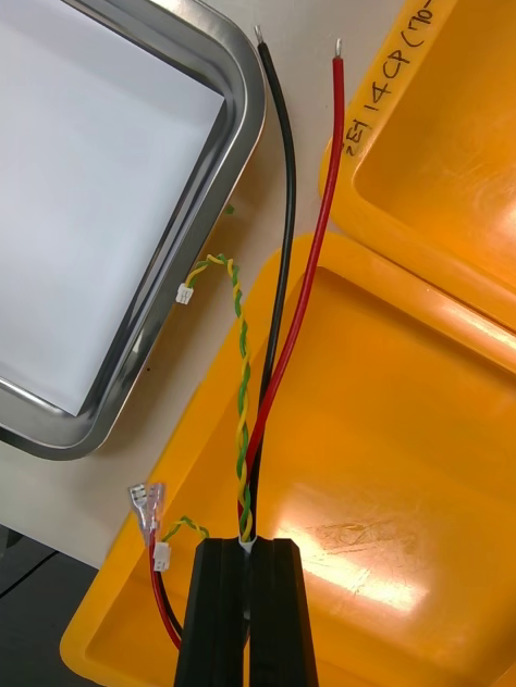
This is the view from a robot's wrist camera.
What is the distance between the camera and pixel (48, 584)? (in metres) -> 1.068 m
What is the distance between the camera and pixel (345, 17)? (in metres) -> 0.211 m
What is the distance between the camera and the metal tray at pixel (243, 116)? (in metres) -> 0.200 m
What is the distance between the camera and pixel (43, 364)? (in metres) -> 0.272 m
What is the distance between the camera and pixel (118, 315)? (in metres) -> 0.260 m
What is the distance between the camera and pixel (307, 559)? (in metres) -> 0.312 m
